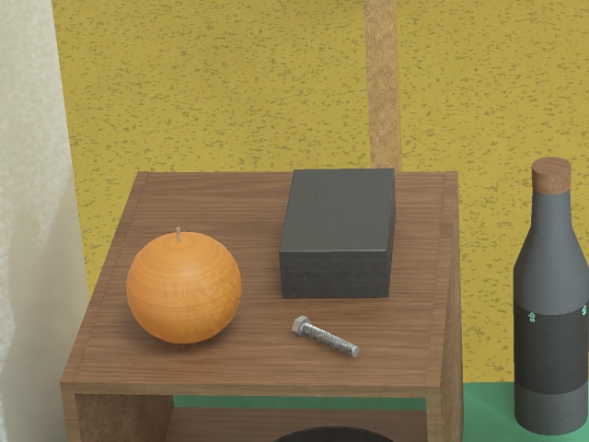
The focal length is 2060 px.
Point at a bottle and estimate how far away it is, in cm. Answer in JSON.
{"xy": [551, 310], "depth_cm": 160.8}
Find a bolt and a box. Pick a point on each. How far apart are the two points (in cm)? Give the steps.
Bolt: at (323, 336), depth ≈ 137.1 cm
Box: at (339, 234), depth ≈ 142.8 cm
Offset in the image plane ≈ 6.9 cm
Depth offset = 142.8 - 137.1 = 5.7 cm
Straight-line distance = √(offset in the image plane² + depth offset²) = √(6.9² + 5.7²) = 8.9 cm
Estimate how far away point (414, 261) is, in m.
1.466
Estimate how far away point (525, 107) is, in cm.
385.4
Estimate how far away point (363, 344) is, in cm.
137.5
